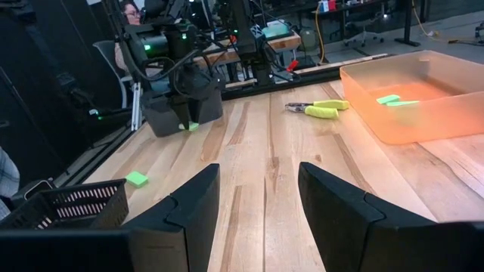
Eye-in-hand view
<question>To grab the dark basket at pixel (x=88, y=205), do I steer left or right?</question>
<answer>Left</answer>
<question>How far the fingers are from the green block at pixel (x=137, y=178)? No need to be exact. Don't use digits.</question>
<answer>Fifteen inches</answer>
<question>how far ahead of the gripper tips is the dark basket along its axis
No need to be exact. Don't use digits.</question>
<answer>Eight inches</answer>
